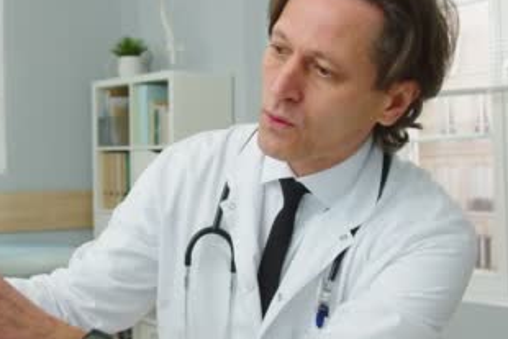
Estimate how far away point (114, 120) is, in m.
4.676
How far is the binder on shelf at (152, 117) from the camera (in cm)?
444.9
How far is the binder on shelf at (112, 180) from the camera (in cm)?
474.2
